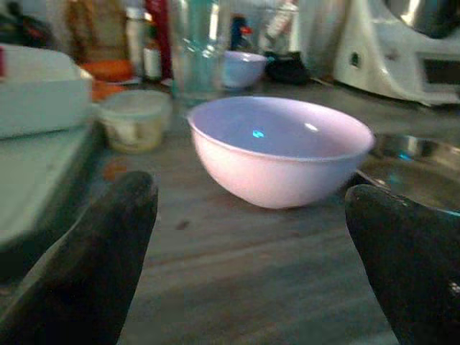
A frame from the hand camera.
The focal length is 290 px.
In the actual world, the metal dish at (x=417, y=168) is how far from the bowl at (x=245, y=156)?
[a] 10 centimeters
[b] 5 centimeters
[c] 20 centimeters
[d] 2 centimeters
c
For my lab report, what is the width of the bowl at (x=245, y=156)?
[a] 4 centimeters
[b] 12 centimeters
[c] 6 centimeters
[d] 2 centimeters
b
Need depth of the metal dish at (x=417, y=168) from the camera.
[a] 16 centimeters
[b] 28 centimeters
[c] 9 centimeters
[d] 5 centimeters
b
